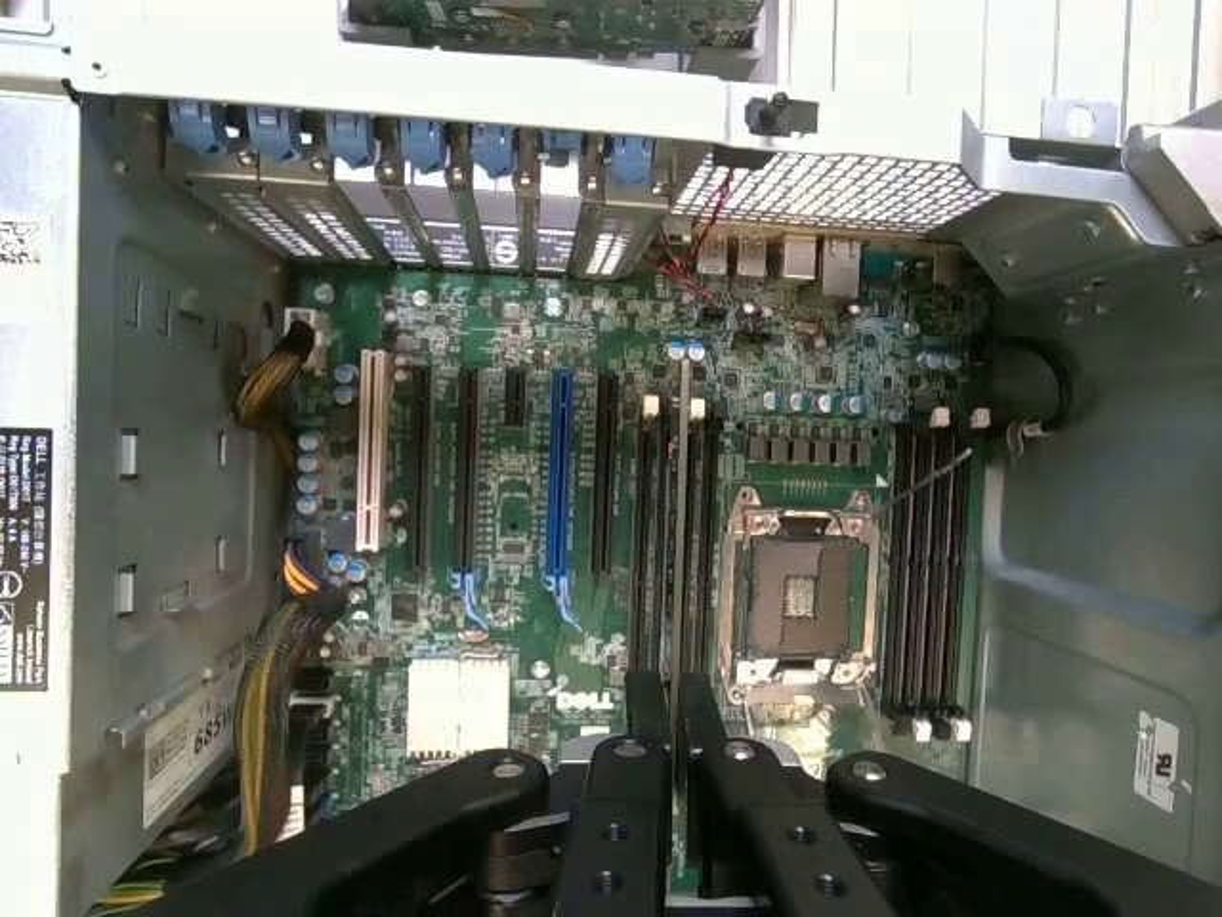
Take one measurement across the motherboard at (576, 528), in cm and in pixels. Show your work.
Real size ≈ 31.5 cm
Edges: (293, 539), (978, 513)
Apparent size = √((978 − 293)² + (539 − 513)²) = 685 px
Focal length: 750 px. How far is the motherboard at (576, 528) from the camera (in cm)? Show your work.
Depth = focal length × real size / apparent size = 750 × 31.5 / 685 = 34.5 cm
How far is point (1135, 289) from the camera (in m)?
0.269
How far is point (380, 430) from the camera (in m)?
0.320
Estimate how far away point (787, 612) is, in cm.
35.5
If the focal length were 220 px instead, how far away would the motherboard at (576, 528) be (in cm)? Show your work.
Depth = focal length × real size / apparent size = 220 × 31.5 / 685 = 10.1 cm
